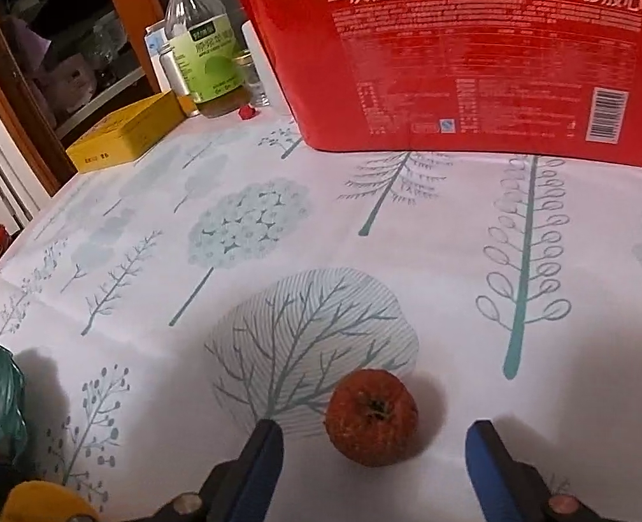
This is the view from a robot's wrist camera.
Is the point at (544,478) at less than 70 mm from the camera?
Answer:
No
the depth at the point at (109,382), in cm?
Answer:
18.8 cm
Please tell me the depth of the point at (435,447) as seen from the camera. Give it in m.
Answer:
0.118 m
